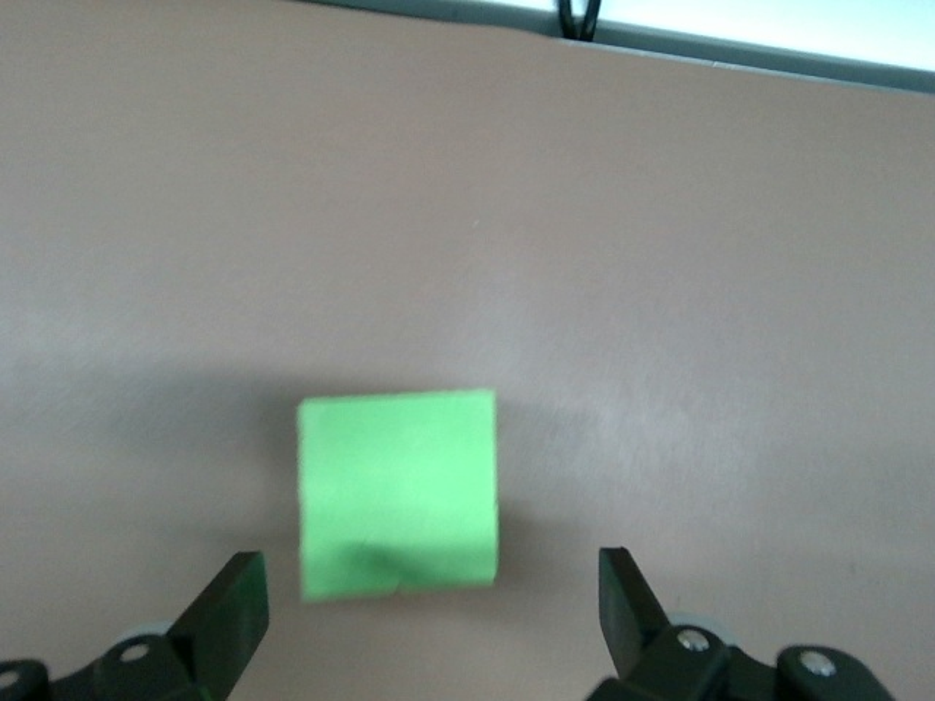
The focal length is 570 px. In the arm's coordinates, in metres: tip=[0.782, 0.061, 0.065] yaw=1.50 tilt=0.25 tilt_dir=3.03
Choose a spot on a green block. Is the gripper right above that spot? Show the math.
Green block: pixel (398, 492)
Where the gripper would land: (434, 553)
Error right in the picture: about -0.011 m
Error up in the picture: about 0.018 m
Picture right, in the arm's axes = (cos(yaw), sin(yaw)) = (cos(1.50), sin(1.50)) = (0.071, 0.997)
Picture up, in the arm's axes = (-sin(yaw), cos(yaw)) = (-0.997, 0.071)
Move = error right * picture right + error up * picture up = -0.011 * (0.071, 0.997) + 0.018 * (-0.997, 0.071) = (-0.019, -0.010) m
Target = tip + move = (0.782, 0.061) + (-0.019, -0.010) = (0.763, 0.051) m
Length of the move = sqrt((-0.019)^2 + (-0.010)^2) = 0.021 m
Lined up (within 0.02 m)? 0.021 >= 0.02, so no
